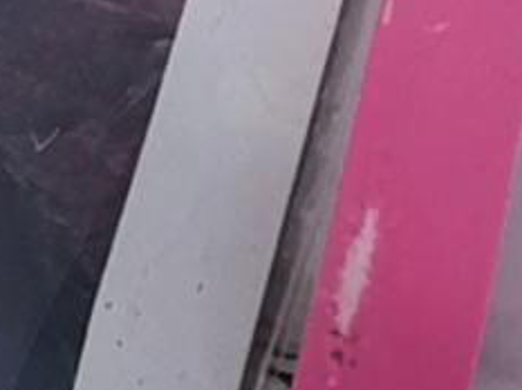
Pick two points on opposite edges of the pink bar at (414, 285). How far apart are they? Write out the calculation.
Real span ≈ 1.9 cm
Opposite edges: (326, 266), (488, 302)
Apparent span = √((488 - 326)² + (302 - 266)²) = 166 px
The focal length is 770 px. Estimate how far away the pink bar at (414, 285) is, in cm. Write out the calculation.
Distance = focal length × real span / apparent span = 770 × 1.9 / 166 = 8.8 cm
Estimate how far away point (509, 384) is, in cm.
10.7
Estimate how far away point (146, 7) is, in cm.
12.6
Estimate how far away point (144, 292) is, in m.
0.12
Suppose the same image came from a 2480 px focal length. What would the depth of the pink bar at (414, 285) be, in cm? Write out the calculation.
Distance = focal length × real span / apparent span = 2480 × 1.9 / 166 = 28.4 cm
